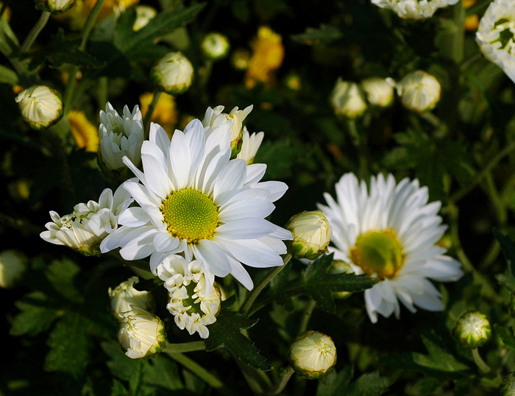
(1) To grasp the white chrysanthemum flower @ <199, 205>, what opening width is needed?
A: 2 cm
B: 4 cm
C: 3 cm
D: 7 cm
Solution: B
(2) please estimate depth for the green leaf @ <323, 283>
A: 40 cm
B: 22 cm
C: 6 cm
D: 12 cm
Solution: B
